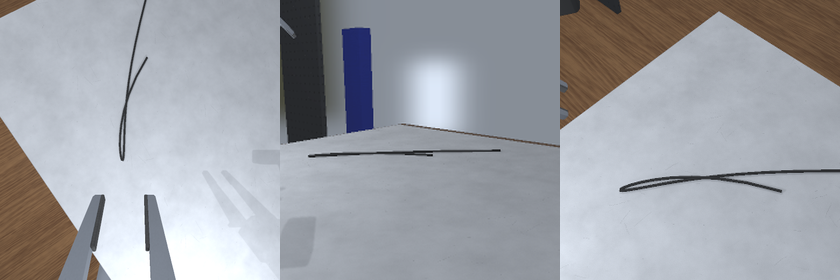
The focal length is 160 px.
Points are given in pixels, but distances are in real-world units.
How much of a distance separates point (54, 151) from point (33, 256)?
1316mm

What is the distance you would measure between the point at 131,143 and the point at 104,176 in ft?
0.297

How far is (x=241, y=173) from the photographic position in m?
0.356

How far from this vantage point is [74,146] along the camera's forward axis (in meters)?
0.322

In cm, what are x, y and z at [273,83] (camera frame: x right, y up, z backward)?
(32.9, 13.9, -38.2)

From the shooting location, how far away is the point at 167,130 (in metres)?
0.345

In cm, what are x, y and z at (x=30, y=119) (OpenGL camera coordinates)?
(-22.3, 4.3, -31.6)

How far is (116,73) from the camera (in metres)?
0.342

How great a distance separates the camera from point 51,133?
1.046 ft

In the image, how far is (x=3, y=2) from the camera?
4.065 feet

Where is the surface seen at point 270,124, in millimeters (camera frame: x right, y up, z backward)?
(311, 38, -373)

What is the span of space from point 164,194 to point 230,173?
16.1cm

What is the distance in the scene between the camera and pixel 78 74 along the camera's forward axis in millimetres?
333

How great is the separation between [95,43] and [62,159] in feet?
0.859

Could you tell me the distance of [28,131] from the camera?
314 mm

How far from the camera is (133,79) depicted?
1.132 ft

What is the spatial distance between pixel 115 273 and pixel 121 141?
0.268 meters

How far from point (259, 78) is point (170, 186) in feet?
1.113
